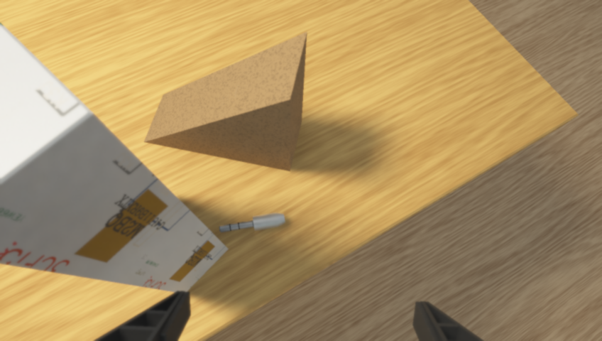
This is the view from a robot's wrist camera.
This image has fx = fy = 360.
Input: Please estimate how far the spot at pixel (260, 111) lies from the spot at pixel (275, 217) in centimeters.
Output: Roughly 10.4 centimeters.
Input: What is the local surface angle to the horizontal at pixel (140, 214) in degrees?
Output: Roughly 90°.
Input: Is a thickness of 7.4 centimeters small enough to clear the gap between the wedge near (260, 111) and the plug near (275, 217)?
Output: No.
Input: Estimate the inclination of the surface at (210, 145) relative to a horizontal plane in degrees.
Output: Roughly 90°.
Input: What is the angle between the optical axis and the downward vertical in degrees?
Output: Roughly 22°.
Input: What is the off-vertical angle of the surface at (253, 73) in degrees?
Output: Roughly 50°.
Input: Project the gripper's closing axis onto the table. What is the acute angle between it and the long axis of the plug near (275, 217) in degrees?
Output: Roughly 12°.
